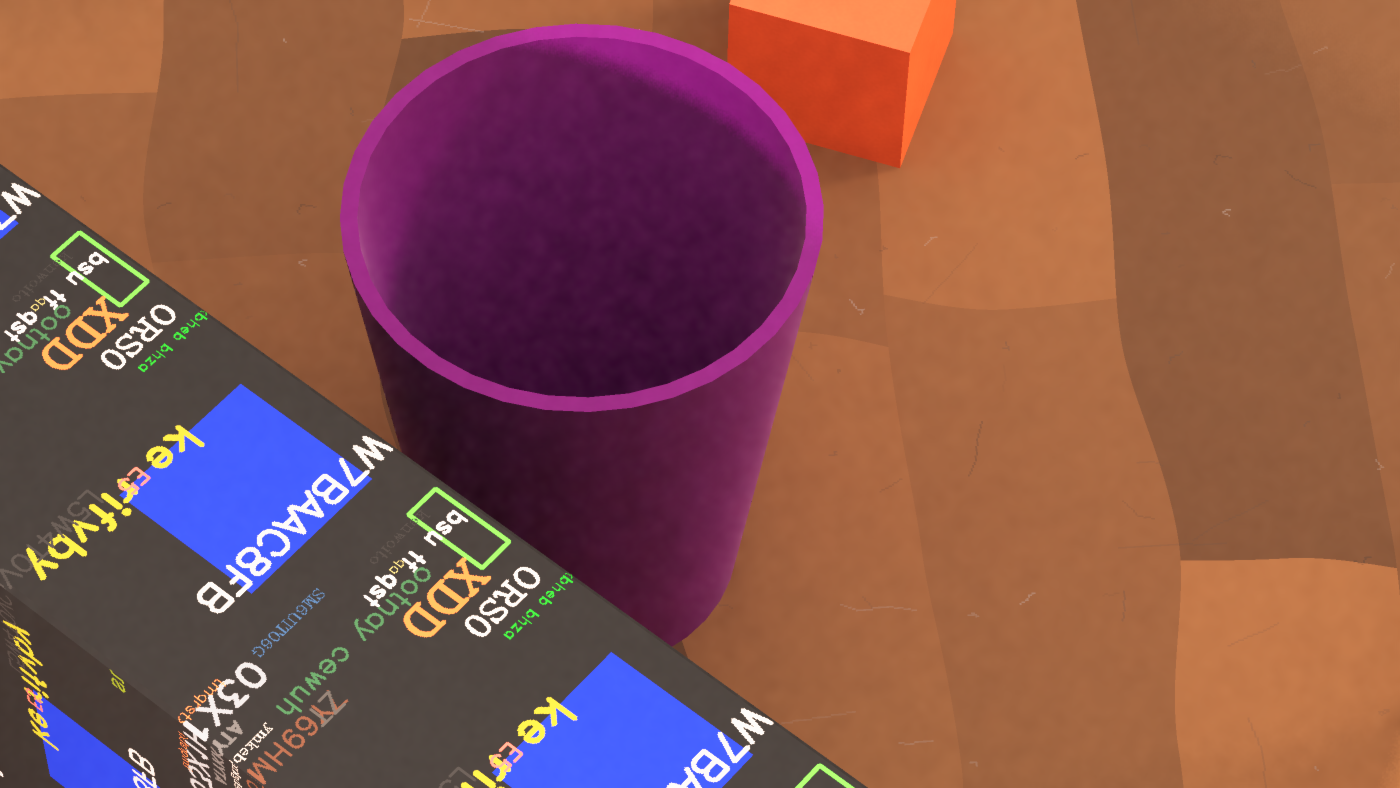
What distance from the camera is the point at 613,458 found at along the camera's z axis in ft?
2.596

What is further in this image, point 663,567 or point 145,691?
point 663,567

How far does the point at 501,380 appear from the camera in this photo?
0.882m

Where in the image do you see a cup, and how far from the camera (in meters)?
(589, 284), 0.869 meters

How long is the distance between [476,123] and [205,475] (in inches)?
6.50

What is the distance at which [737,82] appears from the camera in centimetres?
81.5

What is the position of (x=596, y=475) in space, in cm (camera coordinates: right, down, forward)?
(-1.8, 1.4, 79.6)

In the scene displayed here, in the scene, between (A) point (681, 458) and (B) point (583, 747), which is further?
(A) point (681, 458)

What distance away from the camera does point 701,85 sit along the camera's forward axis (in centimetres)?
82.1

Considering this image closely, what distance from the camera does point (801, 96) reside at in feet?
3.049

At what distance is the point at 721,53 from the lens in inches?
37.56

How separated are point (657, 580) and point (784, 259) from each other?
66mm

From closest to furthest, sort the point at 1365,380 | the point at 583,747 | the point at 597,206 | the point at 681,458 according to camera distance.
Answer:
the point at 583,747 → the point at 681,458 → the point at 597,206 → the point at 1365,380

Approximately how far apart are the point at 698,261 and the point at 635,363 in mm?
38

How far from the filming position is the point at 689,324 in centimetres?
86.7

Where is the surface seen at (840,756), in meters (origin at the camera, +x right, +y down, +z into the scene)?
(0.026, 0.068, 0.859)

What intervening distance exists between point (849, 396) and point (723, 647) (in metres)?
0.063

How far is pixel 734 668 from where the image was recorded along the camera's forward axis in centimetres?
87.0
